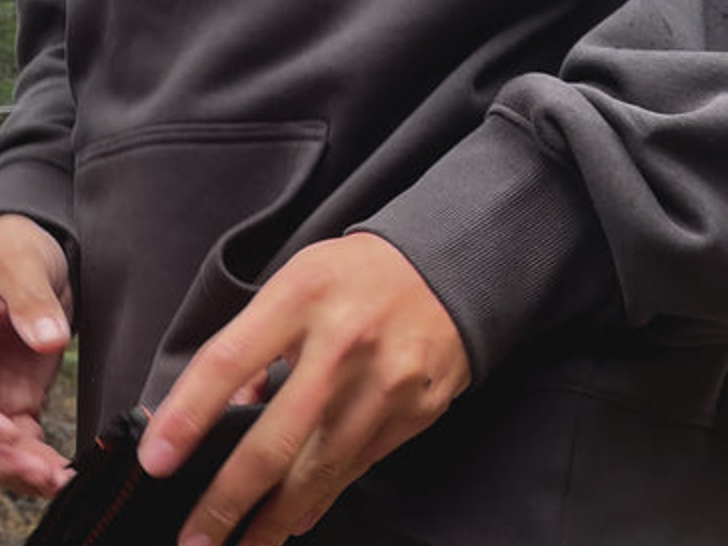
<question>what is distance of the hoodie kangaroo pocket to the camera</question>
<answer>~108.0 cm</answer>
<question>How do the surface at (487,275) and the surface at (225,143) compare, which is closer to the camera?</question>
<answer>the surface at (487,275)</answer>
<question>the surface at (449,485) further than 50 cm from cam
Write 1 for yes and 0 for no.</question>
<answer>1</answer>
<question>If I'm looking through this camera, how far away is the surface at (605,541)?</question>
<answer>~95.7 cm</answer>
